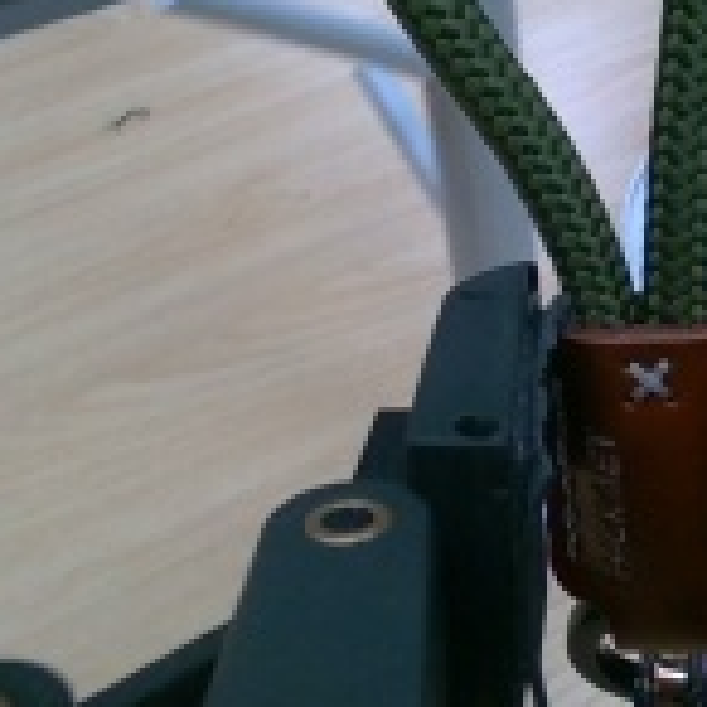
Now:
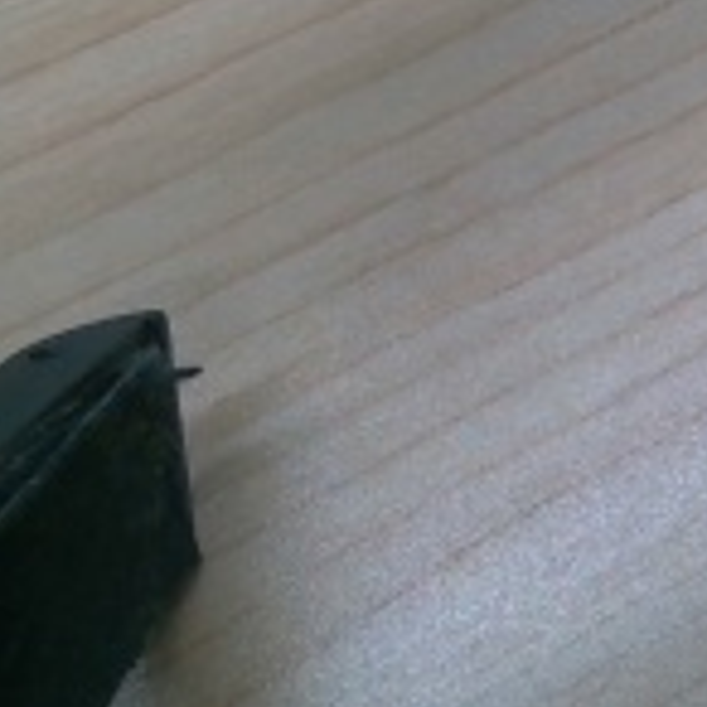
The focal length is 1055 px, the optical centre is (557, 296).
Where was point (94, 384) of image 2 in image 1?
on the gripper
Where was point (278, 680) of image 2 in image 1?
out of view
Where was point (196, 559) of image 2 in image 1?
out of view
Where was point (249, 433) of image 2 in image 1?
out of view
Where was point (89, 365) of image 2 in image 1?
on the gripper
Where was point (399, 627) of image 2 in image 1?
out of view
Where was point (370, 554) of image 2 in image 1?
out of view
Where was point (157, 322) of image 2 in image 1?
on the gripper
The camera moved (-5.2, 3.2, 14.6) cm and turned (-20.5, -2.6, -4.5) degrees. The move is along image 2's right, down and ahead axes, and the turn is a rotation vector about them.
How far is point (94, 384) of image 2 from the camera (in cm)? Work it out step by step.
Match in image 1: it moves with the camera, so can't triangulate
Depth by eye ~ 7.3 cm
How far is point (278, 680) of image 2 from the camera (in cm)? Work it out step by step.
Match in image 1: out of view, so can't triangulate
Depth by eye ~ 9.2 cm
